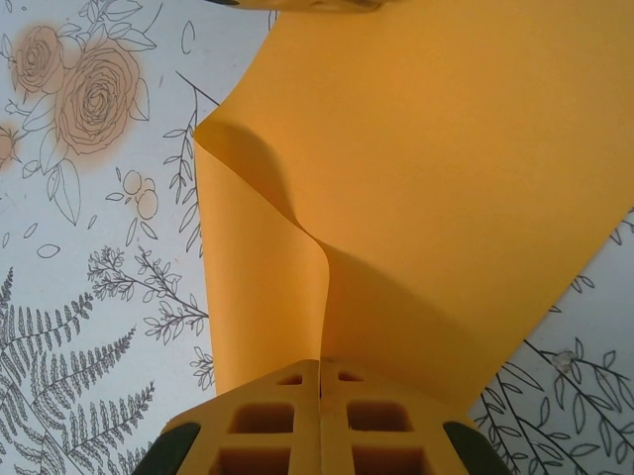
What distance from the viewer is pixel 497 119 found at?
0.08m

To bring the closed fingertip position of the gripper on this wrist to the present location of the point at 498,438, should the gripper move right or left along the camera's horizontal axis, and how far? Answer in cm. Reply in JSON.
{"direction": "right", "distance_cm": 3.7}

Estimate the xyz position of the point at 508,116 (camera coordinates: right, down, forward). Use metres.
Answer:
(0.040, -0.025, 0.081)

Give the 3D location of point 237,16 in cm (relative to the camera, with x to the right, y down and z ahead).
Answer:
(-2.4, -6.6, 11.6)

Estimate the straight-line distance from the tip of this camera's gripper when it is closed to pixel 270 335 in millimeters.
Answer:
16

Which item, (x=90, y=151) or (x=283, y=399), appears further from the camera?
(x=90, y=151)

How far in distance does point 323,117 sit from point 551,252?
0.06 meters

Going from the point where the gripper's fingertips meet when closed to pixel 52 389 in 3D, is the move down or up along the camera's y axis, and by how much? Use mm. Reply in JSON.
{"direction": "down", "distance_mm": 19}

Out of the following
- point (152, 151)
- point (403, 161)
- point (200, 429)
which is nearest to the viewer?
point (200, 429)

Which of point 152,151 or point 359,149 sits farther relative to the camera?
point 152,151

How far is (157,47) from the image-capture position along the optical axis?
12.9 cm

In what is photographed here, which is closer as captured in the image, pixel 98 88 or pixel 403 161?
pixel 403 161

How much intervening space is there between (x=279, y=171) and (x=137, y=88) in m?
0.07

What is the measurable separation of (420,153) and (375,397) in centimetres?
5.2

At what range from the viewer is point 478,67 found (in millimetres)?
84

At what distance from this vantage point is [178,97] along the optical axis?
0.12 m

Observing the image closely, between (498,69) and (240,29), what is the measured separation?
0.246 ft

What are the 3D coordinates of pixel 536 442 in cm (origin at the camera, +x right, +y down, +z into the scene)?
(4.4, 4.2, 7.8)

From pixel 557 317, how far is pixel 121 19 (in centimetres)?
16.1

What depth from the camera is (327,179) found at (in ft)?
0.31

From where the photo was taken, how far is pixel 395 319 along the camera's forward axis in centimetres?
8.7

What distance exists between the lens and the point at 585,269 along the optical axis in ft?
0.25

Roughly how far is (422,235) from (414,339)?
2.3cm

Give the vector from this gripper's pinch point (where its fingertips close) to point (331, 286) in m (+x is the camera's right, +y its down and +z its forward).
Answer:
(0.003, -0.022, 0.000)

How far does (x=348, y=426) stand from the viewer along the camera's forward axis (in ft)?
0.21

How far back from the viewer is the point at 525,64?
0.08 metres

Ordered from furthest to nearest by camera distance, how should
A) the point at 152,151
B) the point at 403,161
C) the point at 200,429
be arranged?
the point at 152,151 → the point at 403,161 → the point at 200,429
